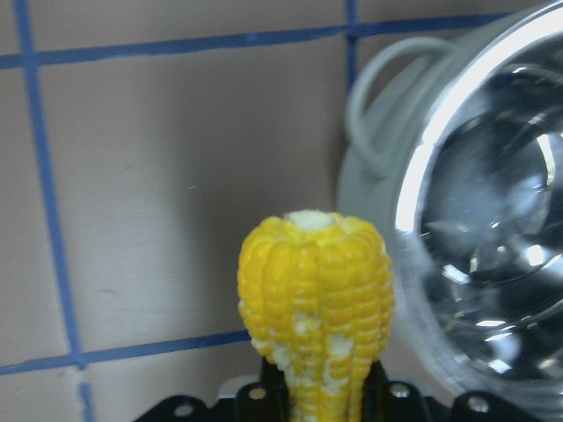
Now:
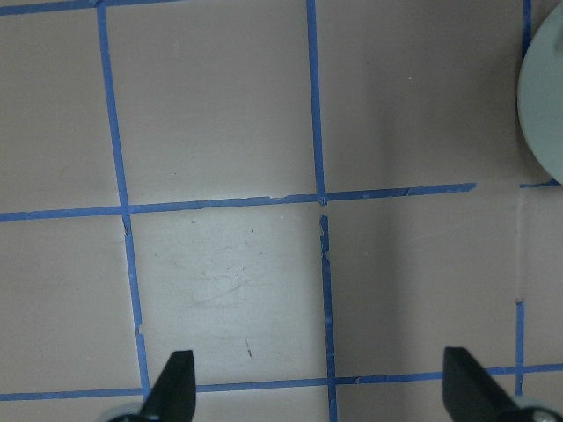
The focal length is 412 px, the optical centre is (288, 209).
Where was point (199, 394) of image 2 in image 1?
out of view
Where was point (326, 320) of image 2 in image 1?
out of view
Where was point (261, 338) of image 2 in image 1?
out of view
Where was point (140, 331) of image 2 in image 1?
out of view
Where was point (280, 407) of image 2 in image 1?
out of view
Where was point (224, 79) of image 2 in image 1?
out of view
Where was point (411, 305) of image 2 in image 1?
out of view
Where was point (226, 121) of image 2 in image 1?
out of view
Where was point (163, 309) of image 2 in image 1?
out of view
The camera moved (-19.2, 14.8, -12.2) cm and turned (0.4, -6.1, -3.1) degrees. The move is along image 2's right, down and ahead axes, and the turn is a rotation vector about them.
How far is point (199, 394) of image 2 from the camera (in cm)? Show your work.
Same point in image 1: out of view, so can't triangulate
Estimated depth ~ 52.1 cm
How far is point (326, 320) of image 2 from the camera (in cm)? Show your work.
Same point in image 1: out of view, so can't triangulate
Estimated depth ~ 50.6 cm
